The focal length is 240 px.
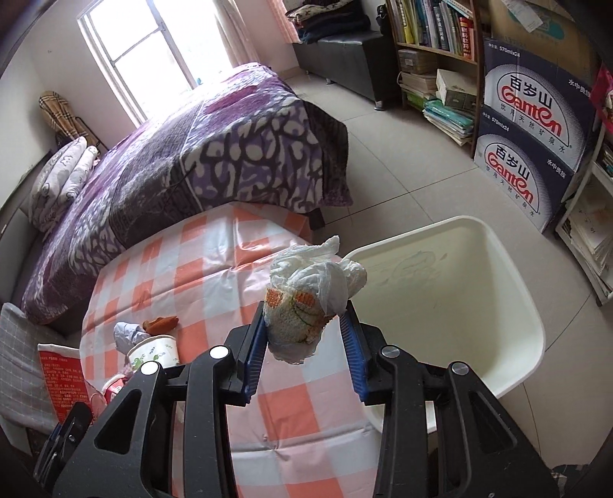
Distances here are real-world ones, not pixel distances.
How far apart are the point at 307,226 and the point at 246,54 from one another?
2.050m

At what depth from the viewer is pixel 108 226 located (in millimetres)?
442

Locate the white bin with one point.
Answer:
(510,291)

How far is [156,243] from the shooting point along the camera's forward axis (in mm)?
421

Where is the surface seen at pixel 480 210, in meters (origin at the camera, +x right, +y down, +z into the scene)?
(0.506, -0.115, 0.547)

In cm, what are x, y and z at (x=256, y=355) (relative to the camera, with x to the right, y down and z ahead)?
(-1.9, 3.9, 8.1)

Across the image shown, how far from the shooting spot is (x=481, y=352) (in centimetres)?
29.3

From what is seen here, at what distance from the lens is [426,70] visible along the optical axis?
0.672 metres

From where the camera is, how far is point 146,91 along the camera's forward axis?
1.609 m

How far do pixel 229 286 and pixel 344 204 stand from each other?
1.004 ft

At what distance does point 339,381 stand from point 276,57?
2.506 metres

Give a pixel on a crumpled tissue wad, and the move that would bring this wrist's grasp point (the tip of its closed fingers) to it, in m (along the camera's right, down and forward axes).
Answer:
(307, 303), offset (-0.001, -0.014, -0.031)

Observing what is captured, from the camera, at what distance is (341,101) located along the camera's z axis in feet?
3.835

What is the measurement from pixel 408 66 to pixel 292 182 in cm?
83.8

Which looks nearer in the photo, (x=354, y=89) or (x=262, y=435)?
(x=262, y=435)

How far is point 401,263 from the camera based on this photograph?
1.025ft

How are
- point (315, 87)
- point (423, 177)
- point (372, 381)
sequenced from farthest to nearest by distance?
point (315, 87)
point (423, 177)
point (372, 381)

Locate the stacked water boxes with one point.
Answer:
(533, 149)

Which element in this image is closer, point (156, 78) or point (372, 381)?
point (372, 381)

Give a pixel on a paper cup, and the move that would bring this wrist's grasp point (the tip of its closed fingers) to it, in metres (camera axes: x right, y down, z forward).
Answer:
[153, 351], offset (-0.195, 0.091, 0.105)

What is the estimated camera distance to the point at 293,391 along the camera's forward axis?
0.694ft
